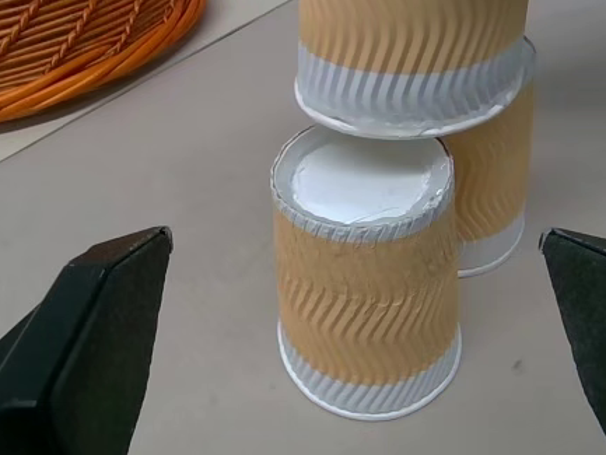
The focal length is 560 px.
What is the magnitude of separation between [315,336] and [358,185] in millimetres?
51

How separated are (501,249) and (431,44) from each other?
0.380 ft

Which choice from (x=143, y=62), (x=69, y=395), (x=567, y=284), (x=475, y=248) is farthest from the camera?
(x=143, y=62)

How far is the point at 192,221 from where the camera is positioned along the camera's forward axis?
263 mm

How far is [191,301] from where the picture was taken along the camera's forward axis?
9.06 inches

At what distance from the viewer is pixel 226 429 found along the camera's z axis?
0.19 meters

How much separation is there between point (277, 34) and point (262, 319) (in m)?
0.24

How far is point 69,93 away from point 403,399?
0.864ft

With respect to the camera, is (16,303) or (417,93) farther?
(16,303)

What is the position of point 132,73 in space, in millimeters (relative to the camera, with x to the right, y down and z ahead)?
(-114, -103, 364)

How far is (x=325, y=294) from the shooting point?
6.29 inches

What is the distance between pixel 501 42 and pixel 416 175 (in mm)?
41

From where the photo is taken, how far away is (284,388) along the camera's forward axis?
0.652 ft

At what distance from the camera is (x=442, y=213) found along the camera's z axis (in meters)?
0.15

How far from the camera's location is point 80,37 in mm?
333

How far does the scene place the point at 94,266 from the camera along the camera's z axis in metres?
0.08

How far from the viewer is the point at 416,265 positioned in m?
0.15

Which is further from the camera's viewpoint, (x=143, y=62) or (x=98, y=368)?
(x=143, y=62)

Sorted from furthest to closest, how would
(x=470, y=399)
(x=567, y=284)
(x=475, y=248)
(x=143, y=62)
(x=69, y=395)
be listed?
1. (x=143, y=62)
2. (x=475, y=248)
3. (x=470, y=399)
4. (x=567, y=284)
5. (x=69, y=395)

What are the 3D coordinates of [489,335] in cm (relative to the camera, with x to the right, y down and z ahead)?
(6.9, 4.0, 20.4)

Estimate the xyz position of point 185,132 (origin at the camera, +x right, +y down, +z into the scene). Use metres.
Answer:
(-0.067, -0.055, 0.314)

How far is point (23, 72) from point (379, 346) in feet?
0.91

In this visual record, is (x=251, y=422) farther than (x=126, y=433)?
Yes
